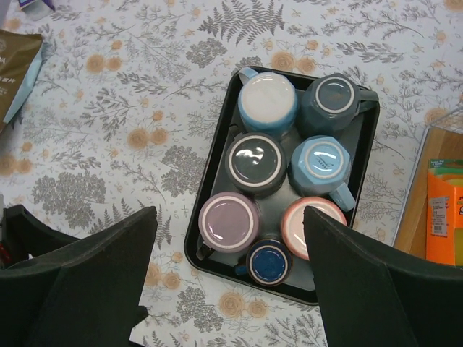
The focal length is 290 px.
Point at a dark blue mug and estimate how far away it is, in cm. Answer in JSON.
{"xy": [269, 259], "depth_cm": 37.3}
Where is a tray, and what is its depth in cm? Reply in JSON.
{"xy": [298, 288], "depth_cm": 43.5}
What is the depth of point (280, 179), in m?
0.38
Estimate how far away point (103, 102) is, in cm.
53.5
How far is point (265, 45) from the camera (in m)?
0.50
